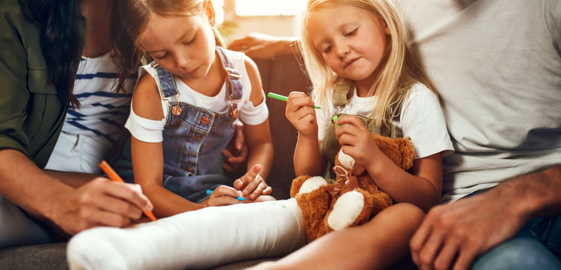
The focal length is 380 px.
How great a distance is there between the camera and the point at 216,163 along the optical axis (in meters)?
1.26

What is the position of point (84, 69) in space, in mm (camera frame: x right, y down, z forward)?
(-585, -196, 1128)

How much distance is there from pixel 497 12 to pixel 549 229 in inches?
18.4

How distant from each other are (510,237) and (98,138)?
1.16 metres

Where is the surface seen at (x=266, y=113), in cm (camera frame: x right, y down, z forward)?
(-5, -7, 129)

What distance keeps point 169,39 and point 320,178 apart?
515 millimetres

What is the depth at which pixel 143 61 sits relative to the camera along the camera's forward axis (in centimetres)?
123

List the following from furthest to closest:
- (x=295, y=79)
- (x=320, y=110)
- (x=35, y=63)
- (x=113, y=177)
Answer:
(x=295, y=79) > (x=320, y=110) > (x=35, y=63) > (x=113, y=177)

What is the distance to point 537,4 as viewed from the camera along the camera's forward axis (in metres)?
0.78

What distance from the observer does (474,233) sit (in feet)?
1.86

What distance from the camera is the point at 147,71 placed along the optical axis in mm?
1112

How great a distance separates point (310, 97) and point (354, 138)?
567mm

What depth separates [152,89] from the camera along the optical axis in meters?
1.09

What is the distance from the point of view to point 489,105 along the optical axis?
0.85 metres

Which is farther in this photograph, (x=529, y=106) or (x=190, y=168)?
(x=190, y=168)

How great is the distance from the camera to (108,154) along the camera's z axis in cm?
129

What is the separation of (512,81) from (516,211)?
0.37 meters

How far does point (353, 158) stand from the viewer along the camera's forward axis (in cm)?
80

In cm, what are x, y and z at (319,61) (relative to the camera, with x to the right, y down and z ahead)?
(12, -22, 113)

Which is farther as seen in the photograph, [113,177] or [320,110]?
[320,110]

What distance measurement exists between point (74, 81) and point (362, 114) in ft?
2.59

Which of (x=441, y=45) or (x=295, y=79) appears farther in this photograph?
(x=295, y=79)

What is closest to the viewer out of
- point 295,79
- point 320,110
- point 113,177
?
point 113,177
